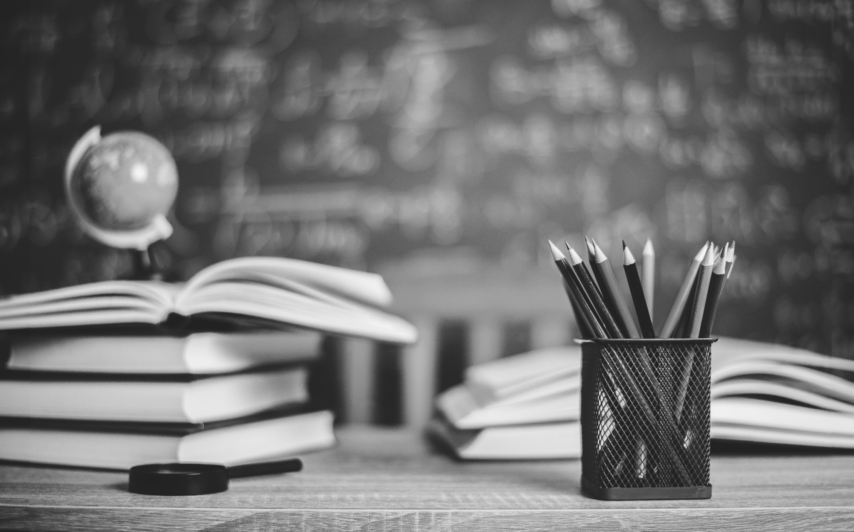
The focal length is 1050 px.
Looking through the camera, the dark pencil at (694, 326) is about 645 millimetres away.
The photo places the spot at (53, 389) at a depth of 734 millimetres.
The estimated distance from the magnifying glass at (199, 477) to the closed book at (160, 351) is 109 millimetres.
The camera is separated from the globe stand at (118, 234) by 829 millimetres.
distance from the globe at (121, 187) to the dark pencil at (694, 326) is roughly 441 millimetres
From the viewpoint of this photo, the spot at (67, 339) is 736 millimetres away.
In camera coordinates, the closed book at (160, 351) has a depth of 708 millimetres.
